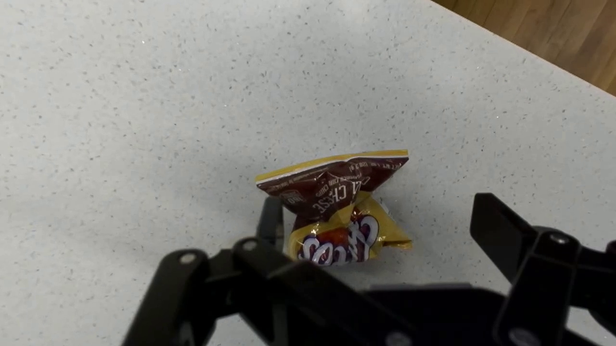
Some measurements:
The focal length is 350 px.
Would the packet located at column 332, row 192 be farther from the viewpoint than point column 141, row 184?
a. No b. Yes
a
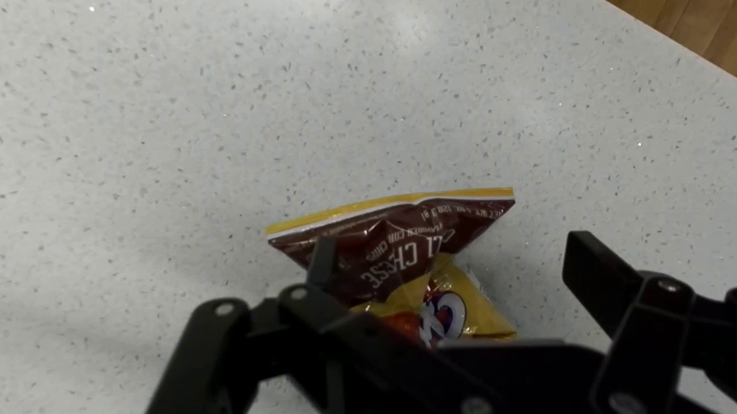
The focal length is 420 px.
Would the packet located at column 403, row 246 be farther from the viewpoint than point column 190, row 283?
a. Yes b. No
b
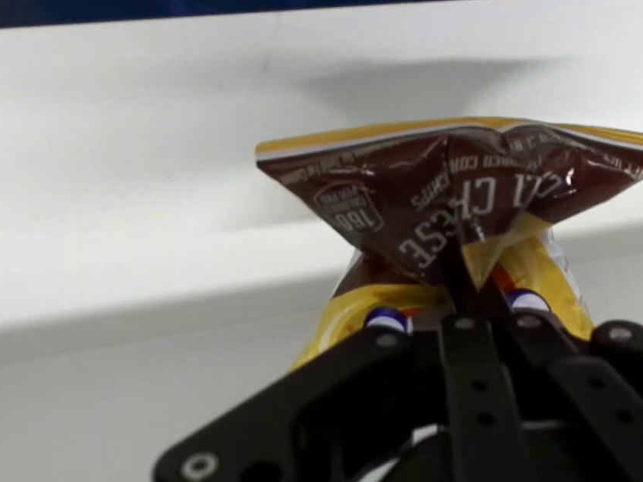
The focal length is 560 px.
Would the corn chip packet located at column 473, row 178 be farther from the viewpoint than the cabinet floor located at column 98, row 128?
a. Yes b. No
b
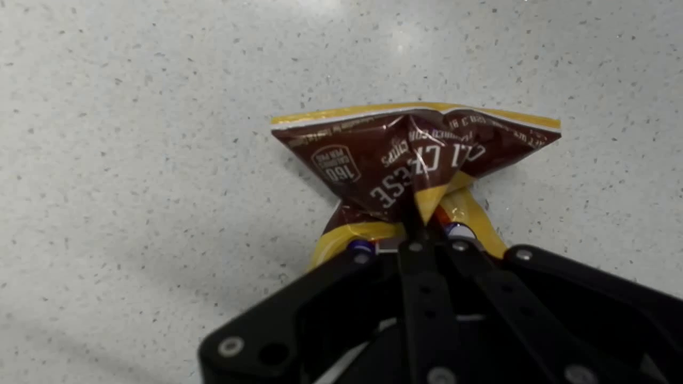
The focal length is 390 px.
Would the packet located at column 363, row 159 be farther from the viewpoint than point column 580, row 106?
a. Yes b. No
b
